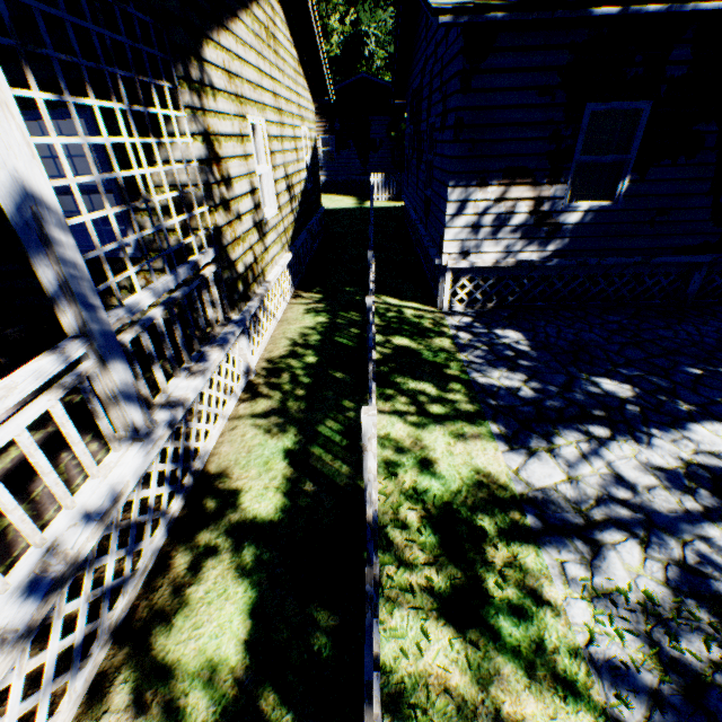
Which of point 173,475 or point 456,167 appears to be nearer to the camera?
point 173,475

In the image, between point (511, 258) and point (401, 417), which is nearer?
point (401, 417)

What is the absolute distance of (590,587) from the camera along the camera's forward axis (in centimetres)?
294

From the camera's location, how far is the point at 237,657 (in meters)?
2.62

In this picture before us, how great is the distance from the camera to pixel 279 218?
7488 mm

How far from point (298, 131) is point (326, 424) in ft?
27.9

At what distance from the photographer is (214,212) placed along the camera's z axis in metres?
4.45

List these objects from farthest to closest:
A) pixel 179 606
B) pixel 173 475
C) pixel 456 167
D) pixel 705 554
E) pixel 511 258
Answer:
pixel 511 258
pixel 456 167
pixel 173 475
pixel 705 554
pixel 179 606

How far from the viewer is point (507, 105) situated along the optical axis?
19.1 feet

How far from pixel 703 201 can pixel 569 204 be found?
2.34 metres

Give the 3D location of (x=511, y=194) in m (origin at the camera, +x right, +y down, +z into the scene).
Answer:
(2.72, -3.00, 6.51)

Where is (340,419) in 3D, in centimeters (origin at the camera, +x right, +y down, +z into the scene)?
(-28, 78, 484)

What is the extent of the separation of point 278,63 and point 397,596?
9.59 meters

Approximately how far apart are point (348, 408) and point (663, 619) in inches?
142

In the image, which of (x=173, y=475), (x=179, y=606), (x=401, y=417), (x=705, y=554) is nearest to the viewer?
(x=179, y=606)

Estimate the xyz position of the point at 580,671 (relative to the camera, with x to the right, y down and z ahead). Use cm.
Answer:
(151, 214, 249)

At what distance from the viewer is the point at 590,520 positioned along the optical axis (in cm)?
345

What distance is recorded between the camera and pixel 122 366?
2795mm

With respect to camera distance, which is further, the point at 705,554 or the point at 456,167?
the point at 456,167

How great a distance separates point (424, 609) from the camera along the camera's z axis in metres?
2.85

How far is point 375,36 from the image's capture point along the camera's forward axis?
47.2 metres

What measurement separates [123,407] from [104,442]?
22.4 inches

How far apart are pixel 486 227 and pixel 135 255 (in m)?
5.82
